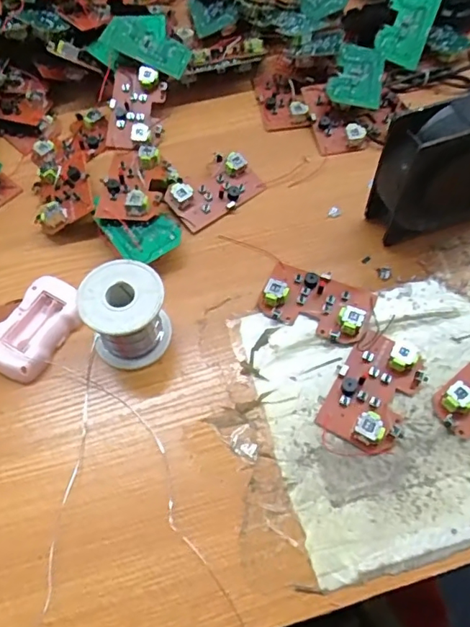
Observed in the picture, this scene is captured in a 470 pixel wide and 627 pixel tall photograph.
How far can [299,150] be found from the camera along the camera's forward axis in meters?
0.543

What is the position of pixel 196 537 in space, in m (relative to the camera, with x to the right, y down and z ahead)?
(-0.026, 0.150, 0.357)

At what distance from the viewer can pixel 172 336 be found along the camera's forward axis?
433 millimetres

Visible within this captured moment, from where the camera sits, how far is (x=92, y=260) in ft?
1.553

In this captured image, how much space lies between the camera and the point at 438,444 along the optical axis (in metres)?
0.389

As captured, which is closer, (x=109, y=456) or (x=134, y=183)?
(x=109, y=456)

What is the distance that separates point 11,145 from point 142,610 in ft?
1.514

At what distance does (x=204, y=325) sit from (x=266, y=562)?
7.22 inches

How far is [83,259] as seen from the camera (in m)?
0.475

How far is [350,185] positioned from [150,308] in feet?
0.865

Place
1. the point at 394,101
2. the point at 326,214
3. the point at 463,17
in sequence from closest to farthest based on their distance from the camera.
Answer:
1. the point at 326,214
2. the point at 394,101
3. the point at 463,17

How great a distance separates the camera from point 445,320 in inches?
17.26

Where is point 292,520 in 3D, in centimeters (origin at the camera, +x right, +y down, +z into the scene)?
(3.9, 14.0, 36.3)

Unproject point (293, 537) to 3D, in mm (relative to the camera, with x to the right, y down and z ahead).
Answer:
(39, 149, 358)

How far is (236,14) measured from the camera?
62.3cm

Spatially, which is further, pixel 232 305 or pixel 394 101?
pixel 394 101

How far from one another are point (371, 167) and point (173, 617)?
43.0 cm

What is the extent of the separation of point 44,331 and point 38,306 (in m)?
0.024

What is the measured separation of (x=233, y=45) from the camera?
609 mm

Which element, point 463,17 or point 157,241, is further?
point 463,17

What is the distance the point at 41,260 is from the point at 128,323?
157 mm

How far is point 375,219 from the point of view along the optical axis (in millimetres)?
497

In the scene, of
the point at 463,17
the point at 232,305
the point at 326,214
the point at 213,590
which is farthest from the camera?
the point at 463,17
